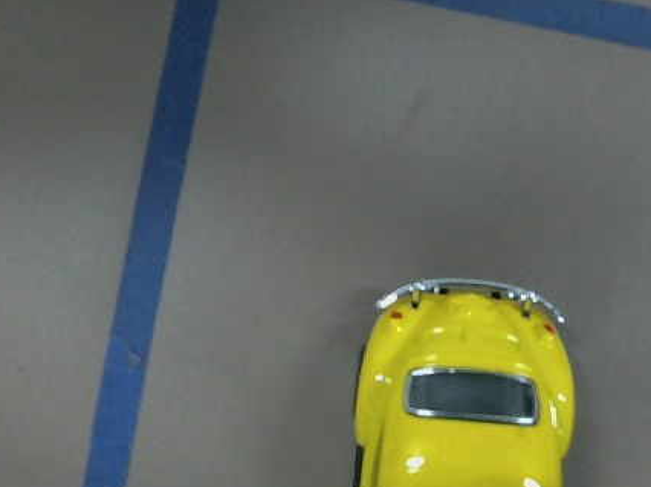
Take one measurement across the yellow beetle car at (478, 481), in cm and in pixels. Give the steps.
Physical size ≈ 4.2 cm
Edges: (357, 478), (559, 484)
Size in pixels = √((559 - 357)² + (484 - 478)²) = 202 px
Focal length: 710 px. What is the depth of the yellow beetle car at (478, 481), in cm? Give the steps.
Depth = focal length × physical size / size in pixels = 710 × 4.2 / 202 = 14.8 cm
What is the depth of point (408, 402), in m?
0.143
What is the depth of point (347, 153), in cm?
17.1
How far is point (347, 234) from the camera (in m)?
0.171
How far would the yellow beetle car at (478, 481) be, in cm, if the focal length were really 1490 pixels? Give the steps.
Depth = focal length × physical size / size in pixels = 1490 × 4.2 / 202 = 31.0 cm
